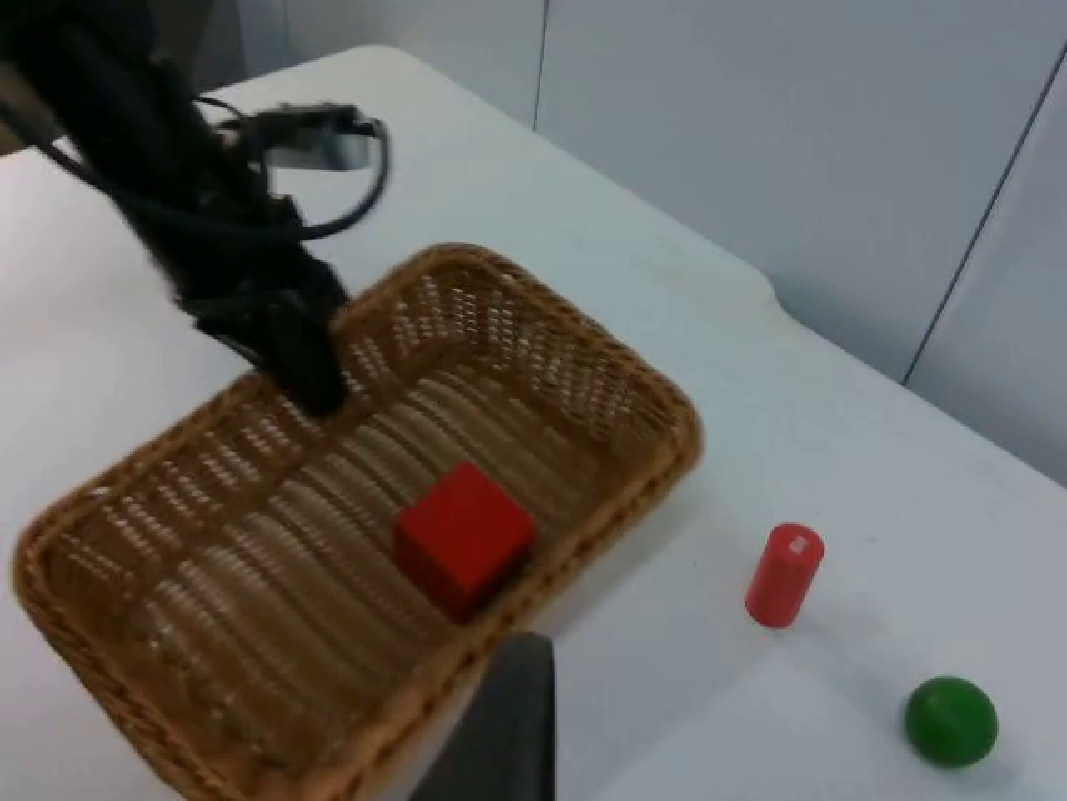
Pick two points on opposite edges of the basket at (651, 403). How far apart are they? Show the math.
Real size ≈ 32.1 cm
Opposite edges: (113, 723), (604, 330)
Apparent size = √((604 - 113)² + (723 - 330)²) = 629 px
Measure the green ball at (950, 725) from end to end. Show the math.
Real size ≈ 4.5 cm
Opposite edges: (950, 676), (950, 768)
Apparent size = 768 - 676 = 92 px
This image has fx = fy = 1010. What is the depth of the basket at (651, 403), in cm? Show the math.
Distance = focal length · real size / apparent size = 1010 · 32.1 / 629 = 51.5 cm
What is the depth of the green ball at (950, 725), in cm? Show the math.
Distance = focal length · real size / apparent size = 1010 · 4.5 / 92 = 49.4 cm
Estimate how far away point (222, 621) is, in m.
0.520
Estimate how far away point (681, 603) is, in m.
0.581
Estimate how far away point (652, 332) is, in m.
0.755
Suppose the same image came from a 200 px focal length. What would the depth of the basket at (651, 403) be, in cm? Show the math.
Distance = focal length · real size / apparent size = 200 · 32.1 / 629 = 10.2 cm
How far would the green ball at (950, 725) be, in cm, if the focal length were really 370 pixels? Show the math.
Distance = focal length · real size / apparent size = 370 · 4.5 / 92 = 18.1 cm
